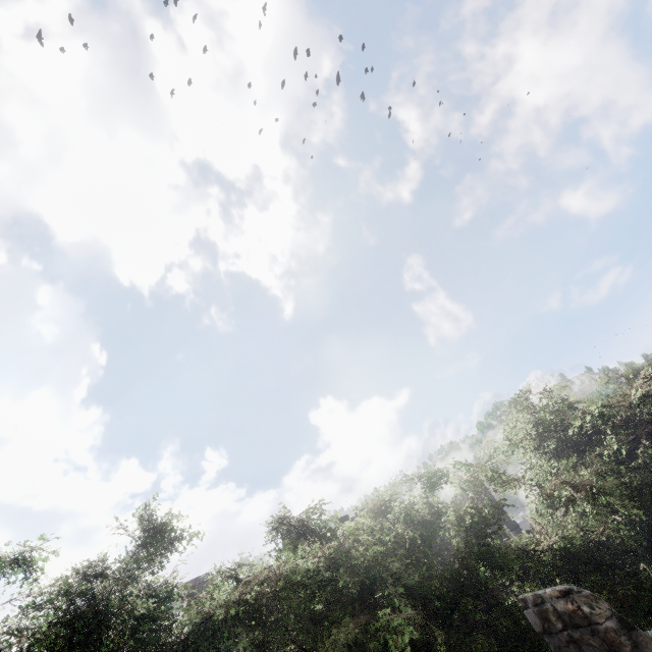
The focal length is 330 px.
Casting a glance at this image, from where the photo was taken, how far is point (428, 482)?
1186cm

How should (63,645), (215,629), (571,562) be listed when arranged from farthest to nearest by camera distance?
(571,562), (215,629), (63,645)

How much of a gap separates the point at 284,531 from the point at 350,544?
4.54 m

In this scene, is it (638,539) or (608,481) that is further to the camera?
(638,539)

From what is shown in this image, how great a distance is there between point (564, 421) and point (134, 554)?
49.9ft

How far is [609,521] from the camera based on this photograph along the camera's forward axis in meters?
11.6

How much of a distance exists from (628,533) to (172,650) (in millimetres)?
14381

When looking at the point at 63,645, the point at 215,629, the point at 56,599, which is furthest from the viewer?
the point at 215,629

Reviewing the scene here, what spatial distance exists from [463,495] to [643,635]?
2434cm

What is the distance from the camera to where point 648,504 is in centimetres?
1122

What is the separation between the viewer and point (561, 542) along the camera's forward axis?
1153cm

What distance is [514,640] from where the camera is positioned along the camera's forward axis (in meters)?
10.2

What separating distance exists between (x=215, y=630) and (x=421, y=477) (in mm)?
7734

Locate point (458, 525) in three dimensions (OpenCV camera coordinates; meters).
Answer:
(3.63, 5.44, 8.91)

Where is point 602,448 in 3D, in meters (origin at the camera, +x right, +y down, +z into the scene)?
(9.79, 4.35, 11.54)

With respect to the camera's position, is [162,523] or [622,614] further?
[622,614]

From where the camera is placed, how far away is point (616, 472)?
35.1 ft

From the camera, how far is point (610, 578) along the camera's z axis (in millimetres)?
11102

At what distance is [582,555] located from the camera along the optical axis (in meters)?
12.8

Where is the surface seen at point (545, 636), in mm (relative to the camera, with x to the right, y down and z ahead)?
(3643, 5148, 5410)

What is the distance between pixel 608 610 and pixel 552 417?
995cm

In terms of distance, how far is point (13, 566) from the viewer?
6020 mm

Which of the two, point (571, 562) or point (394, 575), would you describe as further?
point (571, 562)
